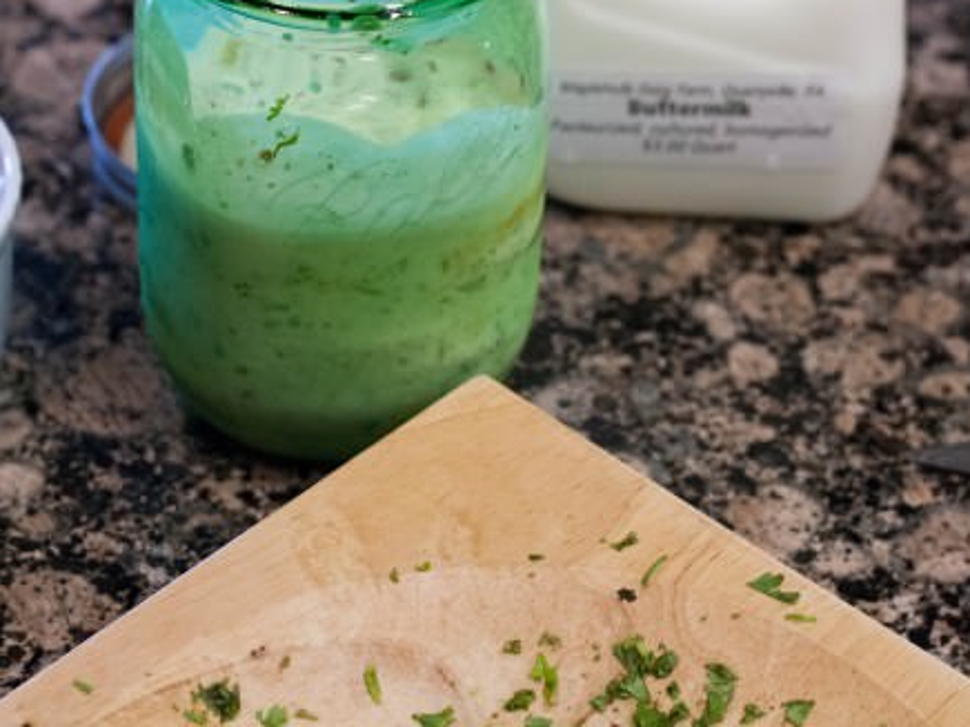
Q: What's the z-distance of the buttermilk label from the camera? Roughly is fine. Answer in a sentence.
A: I'd estimate 0.79 meters.
Q: Estimate the real-world distance between the buttermilk label at (x=697, y=121) and the surface at (x=750, y=47). Roughly is fine. Tell me briefly.
A: Straight line: 0.02 meters.
Q: Taking depth into account, what's the distance between the surface at (x=846, y=114) and the surface at (x=964, y=181)? Roughly is fine. Tell me briefly.
A: About 0.06 meters, straight-line.
Q: How far back from the lens is the surface at (x=964, y=181)? Roughly is fine. Tell me briefly.
A: Looks like 0.84 meters.
Q: Find the distance between the surface at (x=610, y=136) and the camera. Roughly is fine. Tell me briefly.
A: 0.80 meters.
